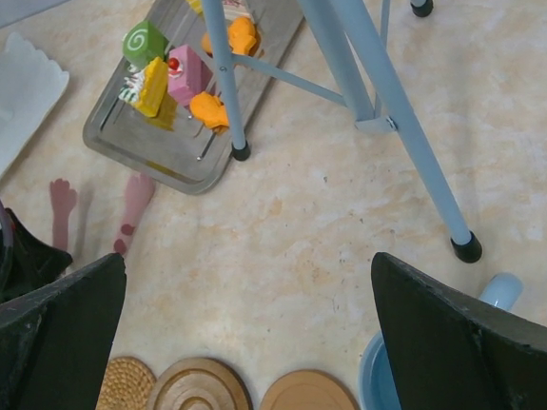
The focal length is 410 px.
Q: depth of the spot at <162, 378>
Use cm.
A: 40.1
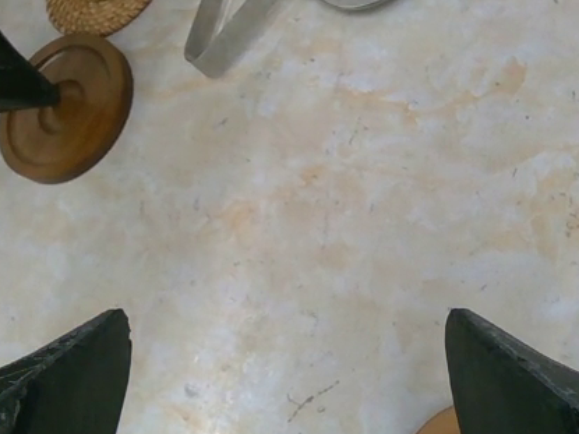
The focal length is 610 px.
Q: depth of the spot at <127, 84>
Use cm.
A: 40.2
